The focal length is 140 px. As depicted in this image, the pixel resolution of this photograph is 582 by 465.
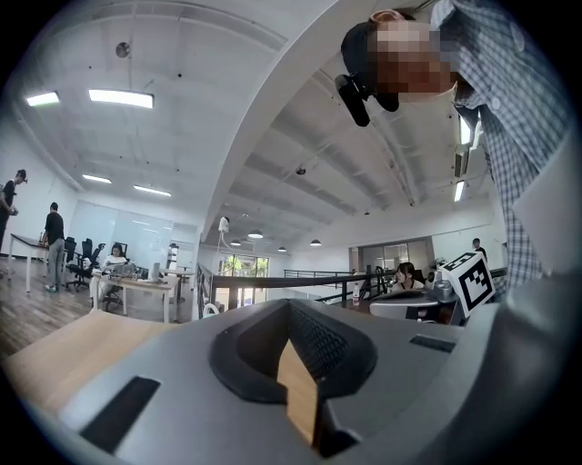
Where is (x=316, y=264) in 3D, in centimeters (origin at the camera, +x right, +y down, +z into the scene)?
(128.7, 149.1, 626.9)

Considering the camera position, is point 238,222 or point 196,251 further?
point 238,222

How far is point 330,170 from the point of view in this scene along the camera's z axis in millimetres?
3413

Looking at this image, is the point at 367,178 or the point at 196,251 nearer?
the point at 367,178

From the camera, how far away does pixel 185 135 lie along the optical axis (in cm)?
223.5

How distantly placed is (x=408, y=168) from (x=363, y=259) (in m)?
4.530

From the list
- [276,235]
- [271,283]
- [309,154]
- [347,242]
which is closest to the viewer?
[271,283]

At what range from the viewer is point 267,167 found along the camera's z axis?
3476mm

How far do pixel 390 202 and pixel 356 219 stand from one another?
1.665 meters

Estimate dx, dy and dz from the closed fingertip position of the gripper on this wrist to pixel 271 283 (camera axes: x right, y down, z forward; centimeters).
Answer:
(-14.8, 34.2, 91.2)

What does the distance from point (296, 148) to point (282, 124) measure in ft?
2.255

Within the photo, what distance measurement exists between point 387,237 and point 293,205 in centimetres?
408.6

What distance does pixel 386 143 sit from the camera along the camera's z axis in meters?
2.011

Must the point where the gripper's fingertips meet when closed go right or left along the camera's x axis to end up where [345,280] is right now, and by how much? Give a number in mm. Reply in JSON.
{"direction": "right", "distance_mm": 670}

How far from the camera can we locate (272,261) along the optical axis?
6.197 metres

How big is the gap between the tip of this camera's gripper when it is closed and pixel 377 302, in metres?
0.144

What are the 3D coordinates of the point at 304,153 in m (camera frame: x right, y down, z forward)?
(0.342, -1.869, 2.912)

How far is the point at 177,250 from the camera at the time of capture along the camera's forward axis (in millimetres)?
4251

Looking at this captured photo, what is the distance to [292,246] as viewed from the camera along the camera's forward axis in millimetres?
6887

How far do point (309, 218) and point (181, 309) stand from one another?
541.9 cm

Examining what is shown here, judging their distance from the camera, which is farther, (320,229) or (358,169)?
(320,229)

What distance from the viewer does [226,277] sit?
847 mm

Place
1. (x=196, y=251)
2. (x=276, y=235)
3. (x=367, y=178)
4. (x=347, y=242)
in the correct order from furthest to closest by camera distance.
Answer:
(x=276, y=235) → (x=347, y=242) → (x=196, y=251) → (x=367, y=178)

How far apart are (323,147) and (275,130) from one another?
3.254 ft

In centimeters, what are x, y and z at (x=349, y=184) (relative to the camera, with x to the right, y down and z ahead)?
(187.6, -151.2, 394.4)

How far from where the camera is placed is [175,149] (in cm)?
255.0

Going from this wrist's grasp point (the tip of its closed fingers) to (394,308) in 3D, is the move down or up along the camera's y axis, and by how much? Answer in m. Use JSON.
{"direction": "down", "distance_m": 0.049}
